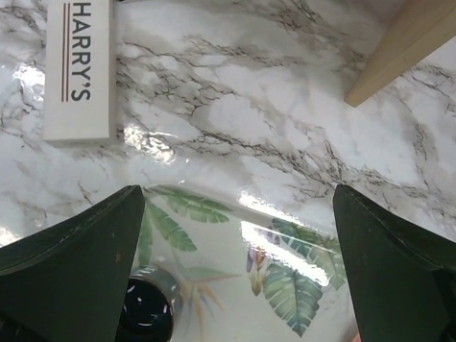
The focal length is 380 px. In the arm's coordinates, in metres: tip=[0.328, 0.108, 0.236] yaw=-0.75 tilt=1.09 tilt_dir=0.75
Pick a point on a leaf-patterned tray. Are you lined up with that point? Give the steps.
Leaf-patterned tray: at (267, 304)
Going straight down, the gripper lands at: (218, 215)
Gap right in the picture ≈ 0.045 m
Gap up in the picture ≈ -0.081 m
Picture right, in the arm's axes = (cos(yaw), sin(yaw)) = (cos(-0.75), sin(-0.75)) = (0.732, -0.682)
Picture up, in the arm's axes = (-sin(yaw), cos(yaw)) = (0.682, 0.732)
Move = gap right × picture right + gap up × picture up = 0.045 × (0.732, -0.682) + (-0.081) × (0.682, 0.732) = (-0.022, -0.090) m
New position = tip + move = (0.328, 0.108) + (-0.022, -0.090) = (0.306, 0.018) m
Distance to move = √((-0.022)² + (-0.090)²) = 0.093 m
Lined up (within 0.02 m)? 0.093 ≥ 0.02, so no
